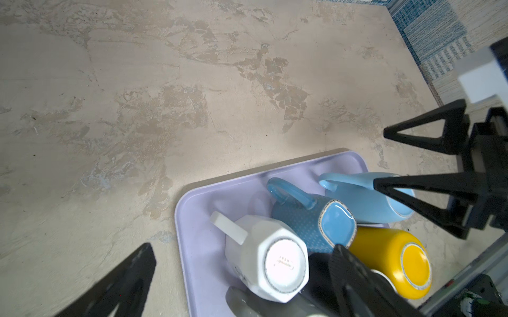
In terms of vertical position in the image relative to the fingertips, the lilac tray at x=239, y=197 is further up.
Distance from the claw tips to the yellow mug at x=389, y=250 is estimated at 248 millimeters.
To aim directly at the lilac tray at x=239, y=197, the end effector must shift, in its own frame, down.
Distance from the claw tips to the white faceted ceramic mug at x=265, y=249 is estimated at 88 millimeters.
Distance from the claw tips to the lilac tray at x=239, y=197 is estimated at 195 millimeters.
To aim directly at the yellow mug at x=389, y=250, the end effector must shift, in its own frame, down.
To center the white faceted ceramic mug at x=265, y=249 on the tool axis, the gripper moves 19 millimeters right and 68 millimeters down.
